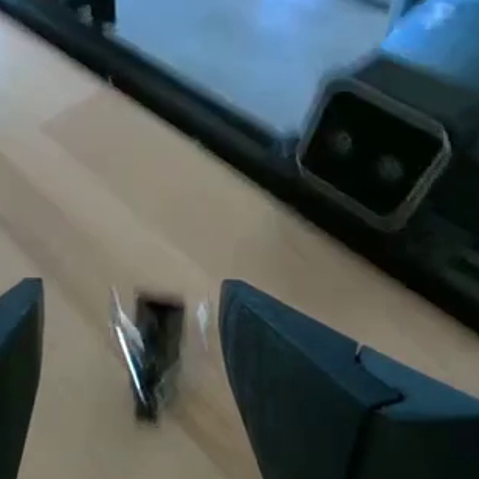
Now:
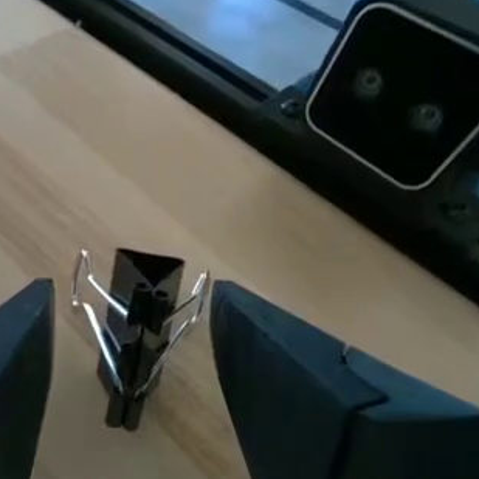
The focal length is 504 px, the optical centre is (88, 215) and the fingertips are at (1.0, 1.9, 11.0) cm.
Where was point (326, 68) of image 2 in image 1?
[311, 130]
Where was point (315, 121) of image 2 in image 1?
[308, 169]
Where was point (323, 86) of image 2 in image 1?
[310, 143]
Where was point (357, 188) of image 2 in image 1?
[348, 222]
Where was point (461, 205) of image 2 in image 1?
[430, 232]
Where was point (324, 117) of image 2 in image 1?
[313, 166]
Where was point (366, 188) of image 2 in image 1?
[358, 221]
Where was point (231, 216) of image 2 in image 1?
[240, 252]
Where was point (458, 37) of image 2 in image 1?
[402, 111]
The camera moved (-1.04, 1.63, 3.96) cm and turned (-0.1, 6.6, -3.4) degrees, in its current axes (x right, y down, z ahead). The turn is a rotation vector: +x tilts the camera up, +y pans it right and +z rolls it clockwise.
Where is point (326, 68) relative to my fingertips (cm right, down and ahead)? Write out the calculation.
Same point in image 1: (311, 130)
Lens distortion: small
Corrected for the turn = (311, 130) rotated by (0.1, -6.6, 3.4) degrees = (249, 144)
Disparity in x = 249 - 326 = -77 px
Pixels from centre = 249 - 88 = 161 px
Depth = (focal length * move right - pixels from centre * move ahead) / disparity = (504 * (-1.04) - 161 * 3.96) / (-77) = (-524.16 - 637.56) / (-77) = -1161.72 / (-77) = 15.1 cm
Right of the camera = (x - centre x) * depth / focal length = (326 - 88) * 15.1 / 504 = 7.1 cm
Down from the camera = (y - centre y) * depth / focal length = (68 - 215) * 15.1 / 504 = -4.4 cm
Offset = (right, down, depth) - fingertips = (7.1, -4.4, 15.1) - (1.0, 1.9, 11.0) = (6.1, -6.3, 4.1) cm
Between the fingers? no
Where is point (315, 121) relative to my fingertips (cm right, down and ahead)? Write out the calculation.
Same point in image 1: (308, 169)
Lens distortion: small
Corrected for the turn = (308, 169) rotated by (0.1, -6.6, 3.4) degrees = (244, 181)
Disparity in x = 244 - 315 = -71 px
Pixels from centre = 244 - 88 = 156 px
Depth = (focal length * move right - pixels from centre * move ahead) / disparity = (504 * (-1.04) - 156 * 3.96) / (-71) = (-524.16 - 617.76) / (-71) = -1141.92 / (-71) = 16.1 cm
Right of the camera = (x - centre x) * depth / focal length = (315 - 88) * 16.1 / 504 = 7.3 cm
Down from the camera = (y - centre y) * depth / focal length = (121 - 215) * 16.1 / 504 = -3.0 cm
Offset = (right, down, depth) - fingertips = (7.3, -3.0, 16.1) - (1.0, 1.9, 11.0) = (6.3, -4.9, 5.1) cm
Between the fingers? no
